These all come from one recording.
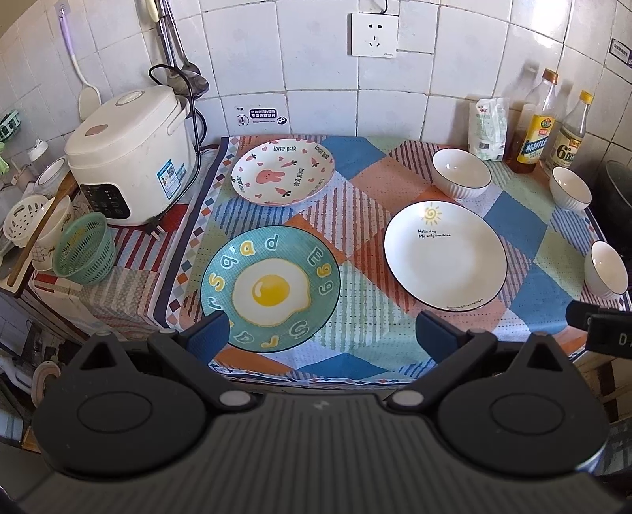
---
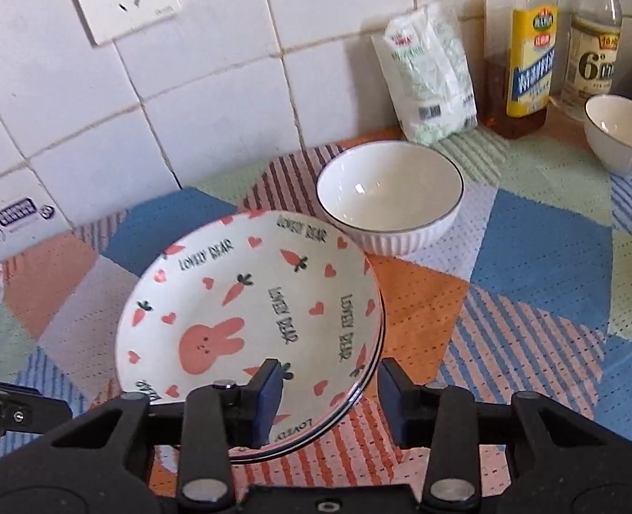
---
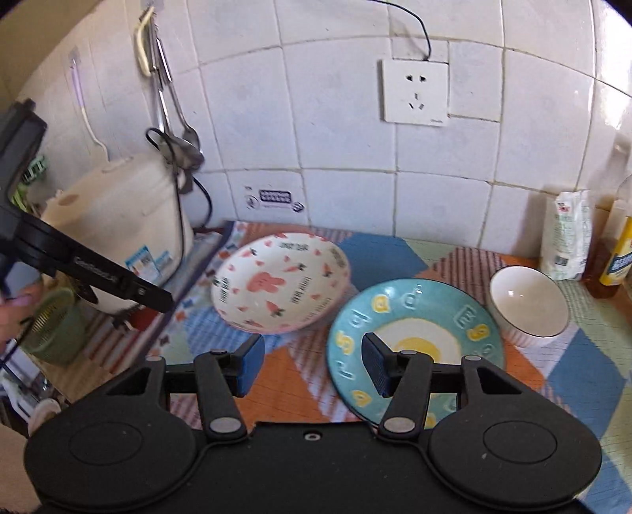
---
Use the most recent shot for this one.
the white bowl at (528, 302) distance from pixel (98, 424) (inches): 17
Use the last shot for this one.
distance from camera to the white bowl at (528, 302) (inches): 12
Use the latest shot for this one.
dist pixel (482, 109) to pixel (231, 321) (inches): 17
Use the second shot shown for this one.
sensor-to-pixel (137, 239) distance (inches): 17
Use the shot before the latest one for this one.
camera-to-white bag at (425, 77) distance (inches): 15
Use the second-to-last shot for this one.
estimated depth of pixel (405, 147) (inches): 14
